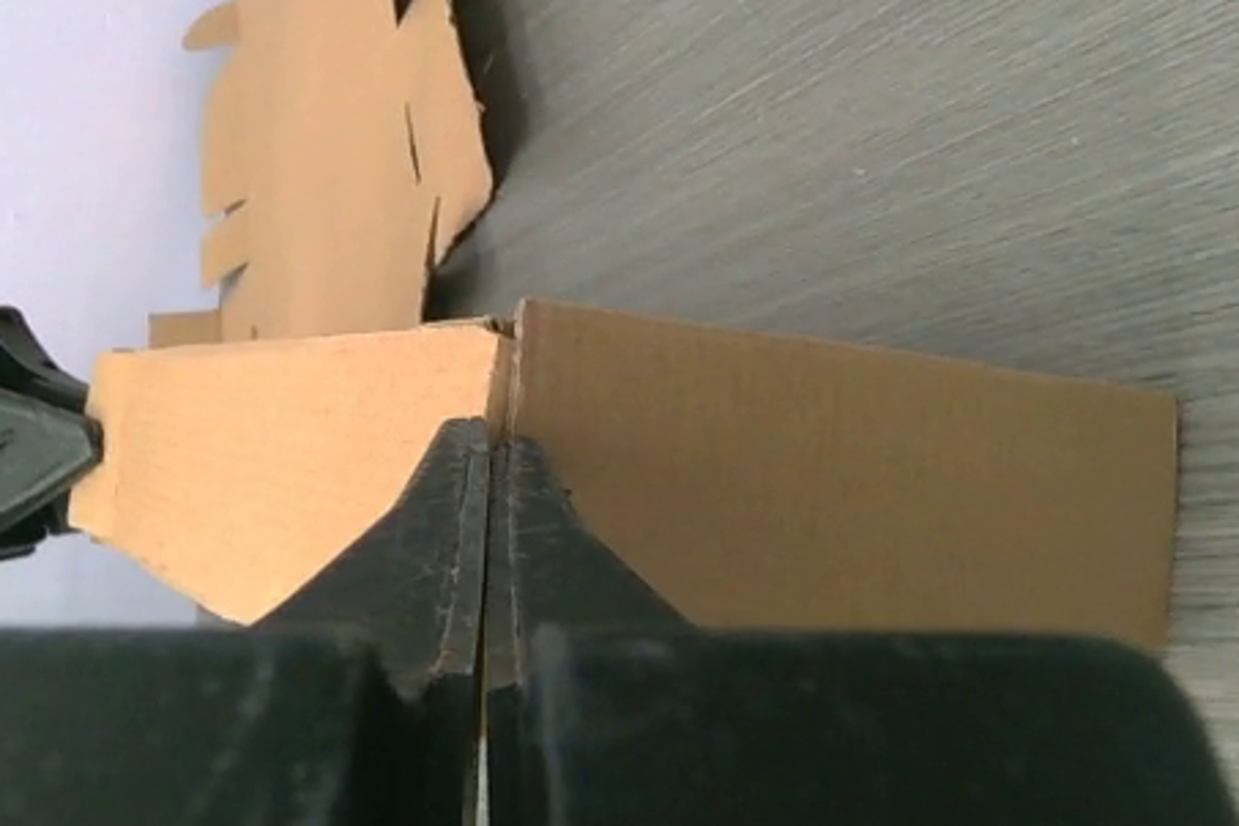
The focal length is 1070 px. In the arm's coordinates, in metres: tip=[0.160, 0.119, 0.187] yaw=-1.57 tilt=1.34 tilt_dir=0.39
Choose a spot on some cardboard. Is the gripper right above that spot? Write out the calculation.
Cardboard: at (789, 482)
Where the gripper would land: (1141, 514)
Error right in the picture: about 0.010 m, ignoring height (the point only appears left of the landing spot because of the viewpoint)
Error up in the picture: about -0.001 m
Picture right, in the arm's axes = (cos(yaw), sin(yaw)) = (cos(-1.57), sin(-1.57)) = (0.001, -1.000)
Picture up, in the arm's axes = (-sin(yaw), cos(yaw)) = (1.000, 0.001)
Move = error right * picture right + error up * picture up = 0.010 * (0.001, -1.000) + (-0.001) * (1.000, 0.001) = (-0.001, -0.010) m
Target = tip + move = (0.160, 0.119) + (-0.001, -0.010) = (0.159, 0.109) m
Distance to move = sqrt((-0.001)^2 + (-0.010)^2) = 0.010 m
Lined up (within 0.02 m)? 0.010 < 0.02, so yes
